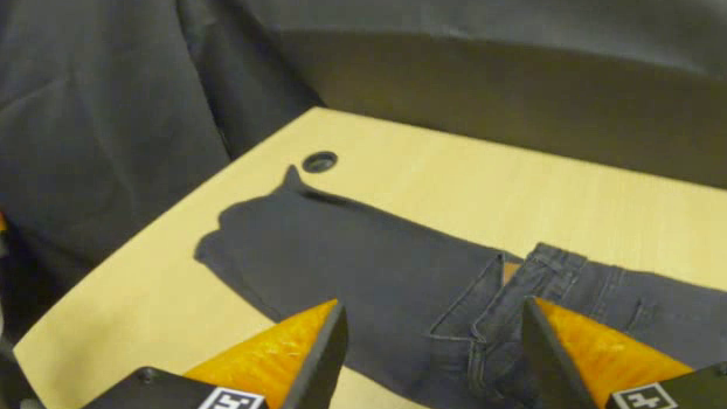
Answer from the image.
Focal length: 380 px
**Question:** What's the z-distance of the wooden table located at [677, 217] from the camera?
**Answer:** Roughly 0.331 meters.

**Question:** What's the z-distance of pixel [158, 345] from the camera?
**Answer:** Roughly 0.313 meters.

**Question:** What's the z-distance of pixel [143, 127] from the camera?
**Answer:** Roughly 0.674 meters.

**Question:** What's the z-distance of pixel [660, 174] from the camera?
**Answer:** Roughly 0.382 meters.

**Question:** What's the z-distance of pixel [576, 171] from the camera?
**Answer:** Roughly 0.435 meters.

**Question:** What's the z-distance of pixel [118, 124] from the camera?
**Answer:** Roughly 0.644 meters.

